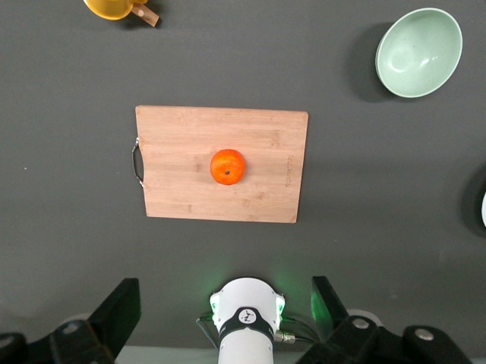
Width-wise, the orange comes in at 0.064 meters.
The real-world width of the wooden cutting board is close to 0.323 meters.
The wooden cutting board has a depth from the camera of 0.581 meters.
